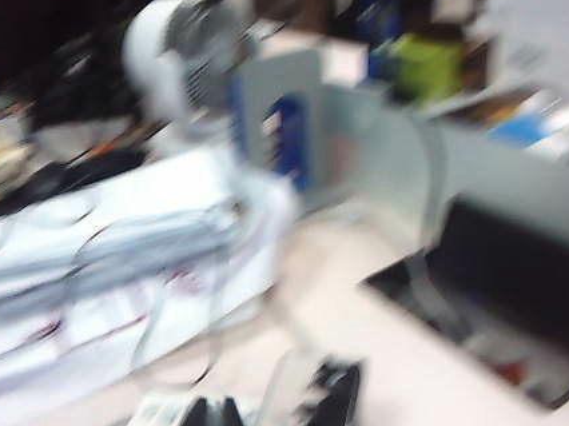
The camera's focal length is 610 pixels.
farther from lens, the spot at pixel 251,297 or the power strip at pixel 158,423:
the spot at pixel 251,297
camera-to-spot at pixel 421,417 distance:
0.575 metres
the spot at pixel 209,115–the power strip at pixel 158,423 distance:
0.656 metres
